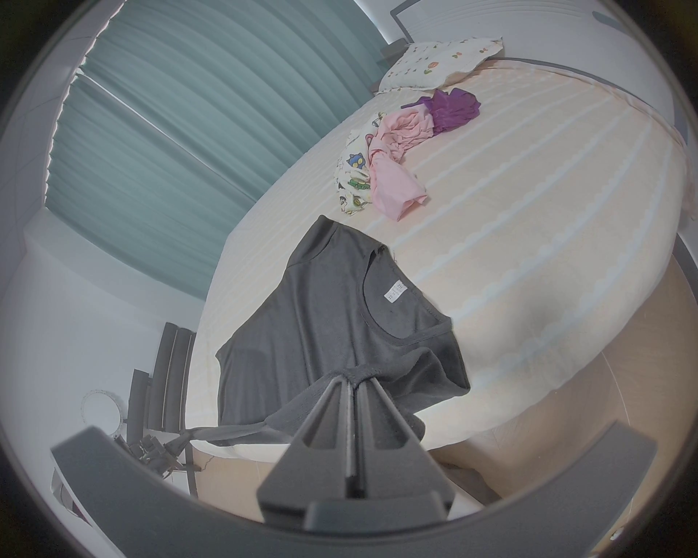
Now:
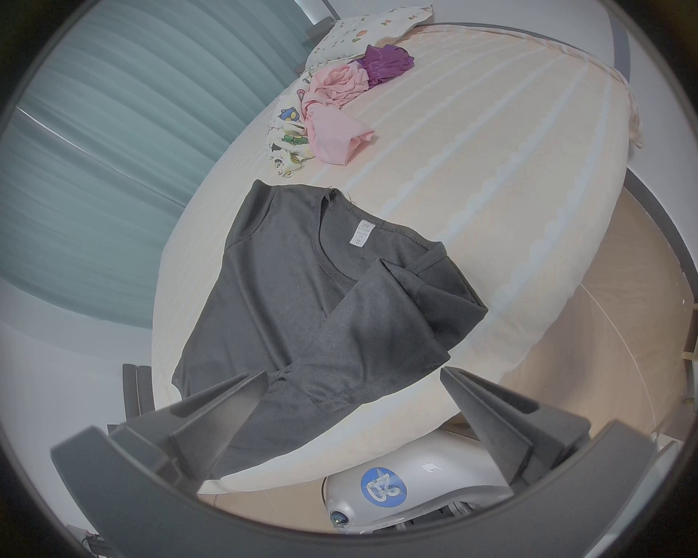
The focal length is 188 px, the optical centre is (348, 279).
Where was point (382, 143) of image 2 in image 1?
[432, 206]
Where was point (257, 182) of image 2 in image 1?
[322, 217]
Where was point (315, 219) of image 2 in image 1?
[363, 267]
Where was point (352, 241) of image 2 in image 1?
[386, 295]
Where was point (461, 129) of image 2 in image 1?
[504, 207]
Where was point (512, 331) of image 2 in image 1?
[484, 403]
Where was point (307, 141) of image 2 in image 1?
[369, 187]
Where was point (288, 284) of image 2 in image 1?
[332, 314]
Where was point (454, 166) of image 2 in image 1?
[486, 249]
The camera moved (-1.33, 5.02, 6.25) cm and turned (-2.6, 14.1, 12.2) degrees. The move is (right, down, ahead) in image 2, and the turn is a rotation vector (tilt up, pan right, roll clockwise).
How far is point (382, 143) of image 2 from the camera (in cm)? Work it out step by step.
In image 1: (432, 206)
Lens distortion: too large to triangulate
Depth by eye ≈ 24.6 cm
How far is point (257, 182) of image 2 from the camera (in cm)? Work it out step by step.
In image 1: (322, 217)
Lens distortion: too large to triangulate
Depth by eye ≈ 30.7 cm
